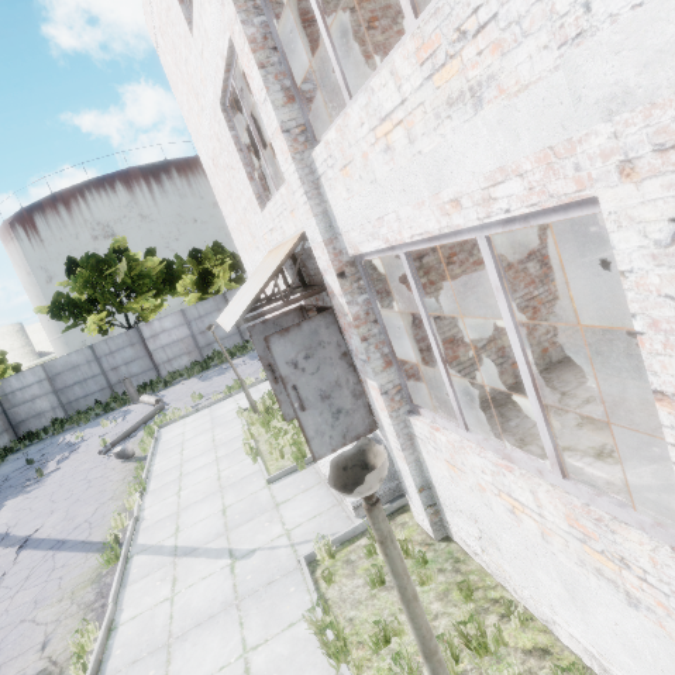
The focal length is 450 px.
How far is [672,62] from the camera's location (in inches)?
56.7

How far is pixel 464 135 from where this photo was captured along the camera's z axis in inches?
109

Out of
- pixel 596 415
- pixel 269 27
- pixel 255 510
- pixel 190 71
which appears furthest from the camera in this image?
pixel 190 71

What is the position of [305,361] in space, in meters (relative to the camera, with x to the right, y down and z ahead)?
(-0.51, 0.36, 7.08)

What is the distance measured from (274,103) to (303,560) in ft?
20.6

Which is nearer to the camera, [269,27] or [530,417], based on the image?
[269,27]

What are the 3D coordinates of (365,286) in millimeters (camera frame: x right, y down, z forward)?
(360, -664, 5752)

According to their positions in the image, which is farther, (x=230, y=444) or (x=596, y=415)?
(x=230, y=444)

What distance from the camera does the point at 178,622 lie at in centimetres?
683

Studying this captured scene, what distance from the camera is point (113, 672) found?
20.8 ft

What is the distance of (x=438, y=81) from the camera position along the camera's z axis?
2757 mm

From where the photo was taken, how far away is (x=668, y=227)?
1690 mm

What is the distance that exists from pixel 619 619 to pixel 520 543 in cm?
105

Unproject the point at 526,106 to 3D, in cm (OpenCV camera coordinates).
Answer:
(97, -119, 226)

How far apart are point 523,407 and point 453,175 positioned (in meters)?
4.46

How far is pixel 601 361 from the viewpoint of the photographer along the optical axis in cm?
696

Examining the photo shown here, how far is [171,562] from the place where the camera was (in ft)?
27.5

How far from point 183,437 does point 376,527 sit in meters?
14.5

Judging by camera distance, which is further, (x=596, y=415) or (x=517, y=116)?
(x=596, y=415)

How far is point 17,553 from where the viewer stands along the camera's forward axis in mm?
11366

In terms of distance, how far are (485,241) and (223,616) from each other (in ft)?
20.7

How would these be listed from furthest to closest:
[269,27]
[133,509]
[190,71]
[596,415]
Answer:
1. [133,509]
2. [190,71]
3. [596,415]
4. [269,27]

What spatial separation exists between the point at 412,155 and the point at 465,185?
63cm
